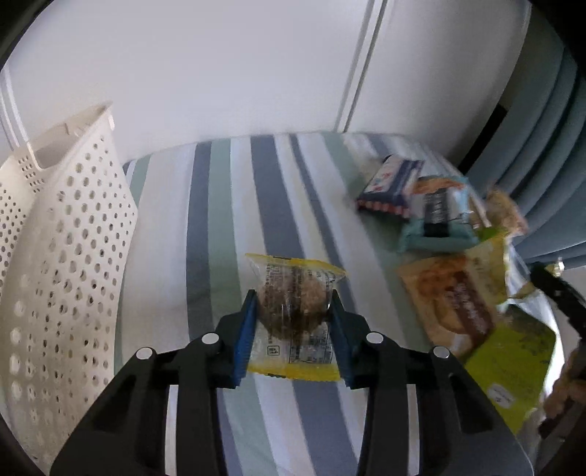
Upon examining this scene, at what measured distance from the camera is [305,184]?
8.40 inches

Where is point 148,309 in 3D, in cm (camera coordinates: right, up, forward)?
(-9.8, -4.8, 12.8)

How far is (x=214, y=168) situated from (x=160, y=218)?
0.074 meters

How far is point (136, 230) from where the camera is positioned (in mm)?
157

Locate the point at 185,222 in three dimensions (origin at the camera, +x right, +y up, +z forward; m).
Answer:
(-0.085, 0.015, 0.170)

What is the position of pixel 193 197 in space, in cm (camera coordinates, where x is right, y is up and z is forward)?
(-8.5, 3.7, 18.4)

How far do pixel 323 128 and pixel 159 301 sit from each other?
0.884 feet

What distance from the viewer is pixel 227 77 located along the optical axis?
0.570 ft

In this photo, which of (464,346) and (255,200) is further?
(255,200)

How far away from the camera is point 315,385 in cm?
12.2

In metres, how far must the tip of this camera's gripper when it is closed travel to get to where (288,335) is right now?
0.032

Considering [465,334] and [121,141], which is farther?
[121,141]

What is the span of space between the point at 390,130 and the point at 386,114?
3.9cm

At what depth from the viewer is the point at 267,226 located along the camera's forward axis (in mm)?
181

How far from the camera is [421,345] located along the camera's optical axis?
14.2cm

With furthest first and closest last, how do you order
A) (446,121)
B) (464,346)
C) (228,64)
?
1. (446,121)
2. (228,64)
3. (464,346)

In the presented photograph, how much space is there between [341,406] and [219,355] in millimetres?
98

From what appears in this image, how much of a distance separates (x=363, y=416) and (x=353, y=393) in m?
0.020

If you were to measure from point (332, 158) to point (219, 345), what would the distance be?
226mm

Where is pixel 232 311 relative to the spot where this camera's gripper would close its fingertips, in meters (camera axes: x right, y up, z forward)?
(-0.038, -0.012, 0.009)

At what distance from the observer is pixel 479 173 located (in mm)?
330

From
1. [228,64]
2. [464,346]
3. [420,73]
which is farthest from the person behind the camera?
[420,73]

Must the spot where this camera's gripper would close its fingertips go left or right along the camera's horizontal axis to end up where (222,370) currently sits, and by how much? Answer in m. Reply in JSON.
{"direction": "left", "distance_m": 0.022}

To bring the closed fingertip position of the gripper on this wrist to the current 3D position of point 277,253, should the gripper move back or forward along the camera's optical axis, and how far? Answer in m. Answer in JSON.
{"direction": "forward", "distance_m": 0.039}

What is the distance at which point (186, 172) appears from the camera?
0.650ft

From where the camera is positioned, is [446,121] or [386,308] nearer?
[386,308]

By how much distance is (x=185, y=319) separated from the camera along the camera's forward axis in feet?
0.430
